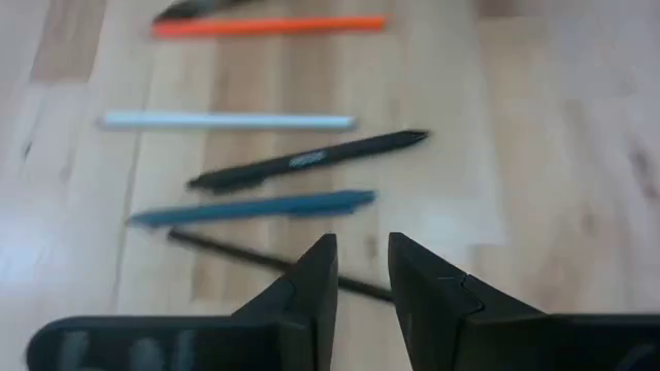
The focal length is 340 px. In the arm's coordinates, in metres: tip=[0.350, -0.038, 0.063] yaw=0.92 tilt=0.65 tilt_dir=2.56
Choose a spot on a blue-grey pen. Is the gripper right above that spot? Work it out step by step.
Blue-grey pen: pixel (340, 202)
Where the gripper would land: (358, 261)
Gap right in the picture: about -0.009 m
Gap up in the picture: about 0.033 m
Picture right, in the arm's axes = (cos(yaw), sin(yaw)) = (cos(0.92), sin(0.92)) = (0.606, 0.796)
Picture up, in the arm's axes = (-sin(yaw), cos(yaw)) = (-0.796, 0.606)
Move = gap right * picture right + gap up * picture up = -0.009 * (0.606, 0.796) + 0.033 * (-0.796, 0.606) = (-0.032, 0.013) m
Target = tip + move = (0.350, -0.038) + (-0.032, 0.013) = (0.318, -0.025) m
Length of the move = sqrt((-0.032)^2 + 0.013^2) = 0.035 m
Lined up (within 0.02 m)? 0.035 >= 0.02, so no
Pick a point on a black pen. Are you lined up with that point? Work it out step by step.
Black pen: pixel (241, 176)
Where the gripper would land: (358, 261)
Gap right in the picture: about -0.068 m
Gap up in the picture: about 0.050 m
Picture right, in the arm's axes = (cos(yaw), sin(yaw)) = (cos(0.92), sin(0.92)) = (0.606, 0.796)
Picture up, in the arm's axes = (-sin(yaw), cos(yaw)) = (-0.796, 0.606)
Move = gap right * picture right + gap up * picture up = -0.068 * (0.606, 0.796) + 0.050 * (-0.796, 0.606) = (-0.081, -0.024) m
Target = tip + move = (0.350, -0.038) + (-0.081, -0.024) = (0.269, -0.062) m
Length of the move = sqrt((-0.081)^2 + (-0.024)^2) = 0.084 m
Lined up (within 0.02 m)? 0.084 >= 0.02, so no
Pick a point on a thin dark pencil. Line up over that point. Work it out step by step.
Thin dark pencil: pixel (204, 243)
Where the gripper would land: (358, 261)
Gap right in the picture: about -0.088 m
Gap up in the picture: about 0.011 m
Picture right, in the arm's axes = (cos(yaw), sin(yaw)) = (cos(0.92), sin(0.92)) = (0.606, 0.796)
Picture up, in the arm's axes = (-sin(yaw), cos(yaw)) = (-0.796, 0.606)
Move = gap right * picture right + gap up * picture up = -0.088 * (0.606, 0.796) + 0.011 * (-0.796, 0.606) = (-0.062, -0.063) m
Target = tip + move = (0.350, -0.038) + (-0.062, -0.063) = (0.288, -0.101) m
Length of the move = sqrt((-0.062)^2 + (-0.063)^2) = 0.088 m
Lined up to begin with (within 0.02 m)? 0.088 >= 0.02, so no
